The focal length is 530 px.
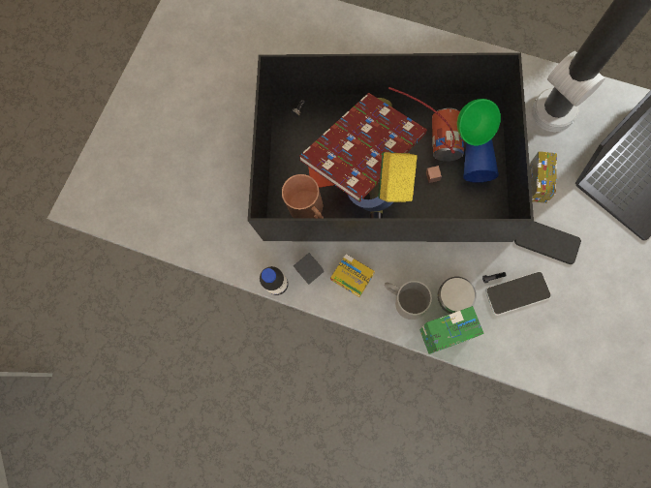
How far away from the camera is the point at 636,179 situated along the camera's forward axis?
48.93 inches

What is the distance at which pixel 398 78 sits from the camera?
1294mm

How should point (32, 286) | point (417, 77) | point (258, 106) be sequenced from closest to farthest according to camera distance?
point (258, 106), point (417, 77), point (32, 286)

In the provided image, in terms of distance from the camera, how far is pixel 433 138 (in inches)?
50.20

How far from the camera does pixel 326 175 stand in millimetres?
1146

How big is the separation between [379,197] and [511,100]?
1.368 feet

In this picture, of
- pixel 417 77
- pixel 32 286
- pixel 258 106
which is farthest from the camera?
pixel 32 286

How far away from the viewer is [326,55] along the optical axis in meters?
1.22

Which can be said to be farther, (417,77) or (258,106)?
(417,77)

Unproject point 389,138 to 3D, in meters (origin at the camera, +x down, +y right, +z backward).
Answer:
(-0.237, 0.145, -1.188)

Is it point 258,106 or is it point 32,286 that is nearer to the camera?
point 258,106

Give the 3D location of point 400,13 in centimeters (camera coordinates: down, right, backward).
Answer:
(-110.4, 35.9, -251.6)

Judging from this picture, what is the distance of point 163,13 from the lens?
4.875ft

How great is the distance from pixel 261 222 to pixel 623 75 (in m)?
2.05

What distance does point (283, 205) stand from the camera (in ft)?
4.31

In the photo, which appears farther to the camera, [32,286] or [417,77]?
[32,286]

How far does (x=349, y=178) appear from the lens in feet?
3.73

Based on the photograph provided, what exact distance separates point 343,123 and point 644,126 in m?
0.76

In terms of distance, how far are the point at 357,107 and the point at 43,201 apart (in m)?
1.78

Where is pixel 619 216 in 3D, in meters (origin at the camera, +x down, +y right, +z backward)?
(-0.066, 0.700, -1.225)

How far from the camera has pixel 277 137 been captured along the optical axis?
1.36 meters

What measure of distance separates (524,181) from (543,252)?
200mm

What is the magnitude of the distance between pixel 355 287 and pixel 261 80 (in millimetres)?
524
